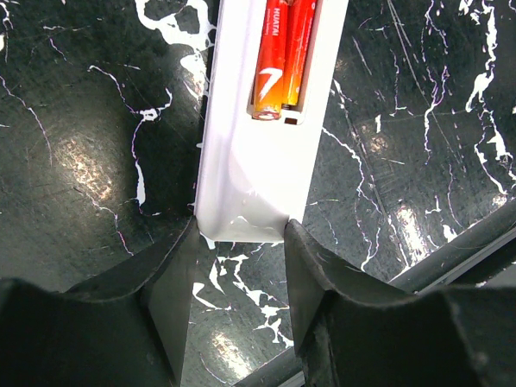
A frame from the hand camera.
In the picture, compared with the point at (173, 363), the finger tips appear higher.
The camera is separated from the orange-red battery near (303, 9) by 12.3cm.
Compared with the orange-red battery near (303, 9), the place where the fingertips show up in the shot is lower.
